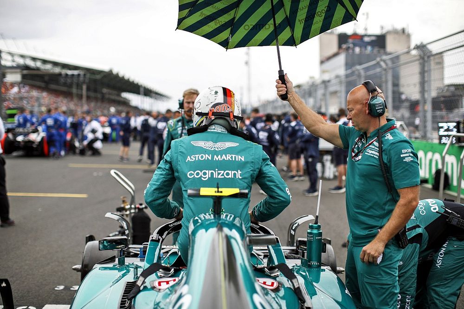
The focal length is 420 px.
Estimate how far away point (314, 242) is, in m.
2.932
